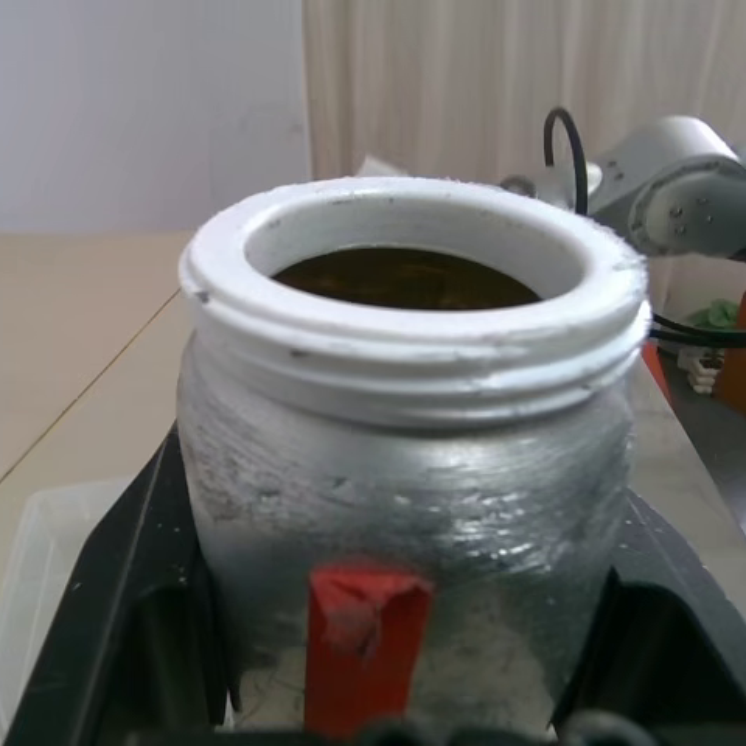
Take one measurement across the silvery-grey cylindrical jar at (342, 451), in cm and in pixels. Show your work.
Physical size ≈ 4.3 cm
Opposite edges: (183, 449), (626, 456)
Size in the image = sqrt((626 - 183)^2 + (456 - 449)^2) = 443 px
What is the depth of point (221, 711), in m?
0.070
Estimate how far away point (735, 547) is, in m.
0.275
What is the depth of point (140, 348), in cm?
48.9
